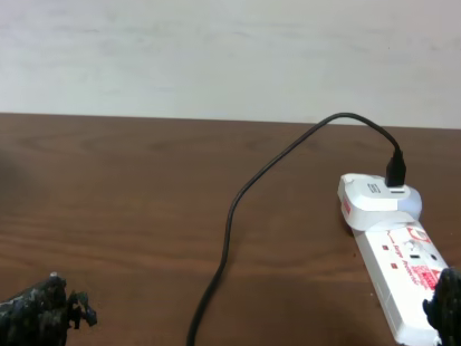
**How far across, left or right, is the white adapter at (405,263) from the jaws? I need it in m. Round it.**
0.14 meters to the right, approximately.

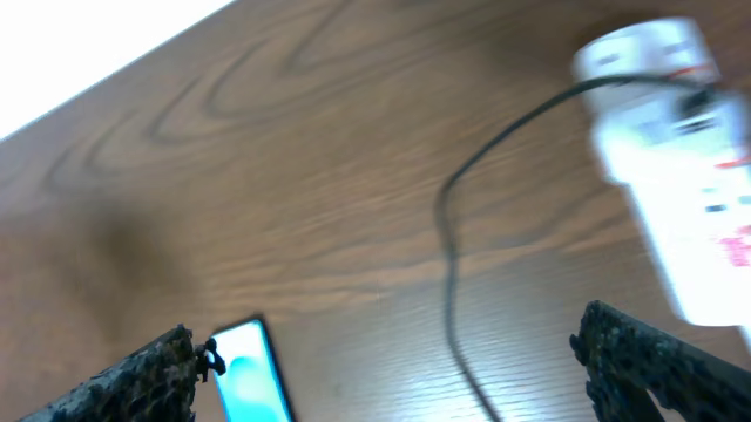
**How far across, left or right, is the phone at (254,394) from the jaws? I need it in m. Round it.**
0.12 meters to the left, approximately.

